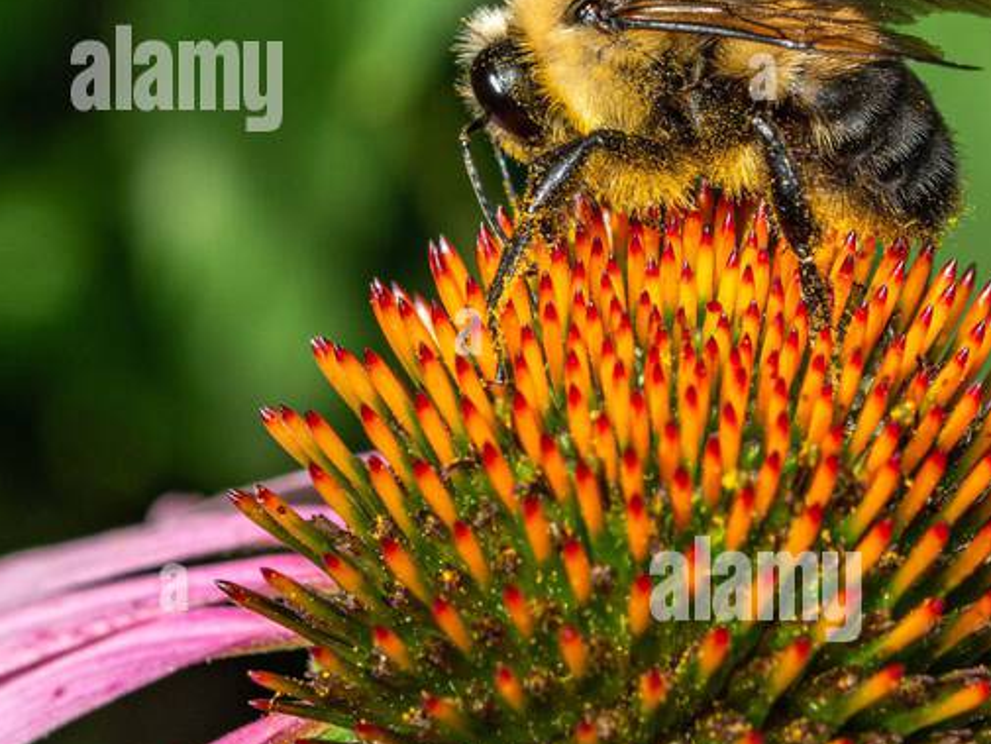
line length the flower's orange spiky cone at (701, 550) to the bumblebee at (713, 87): 0.8 in
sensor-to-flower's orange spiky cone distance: 5.3 in
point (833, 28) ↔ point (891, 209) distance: 0.3 in
